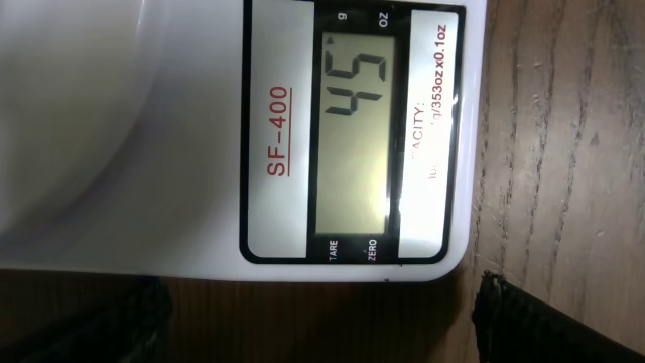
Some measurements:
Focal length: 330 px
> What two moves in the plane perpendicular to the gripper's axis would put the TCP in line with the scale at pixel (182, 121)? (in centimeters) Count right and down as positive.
-3.6, -4.9
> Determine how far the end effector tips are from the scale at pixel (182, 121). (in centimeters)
6.2
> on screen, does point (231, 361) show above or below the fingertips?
below
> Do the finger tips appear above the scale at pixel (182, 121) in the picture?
no
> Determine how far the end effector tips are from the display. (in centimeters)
4.8
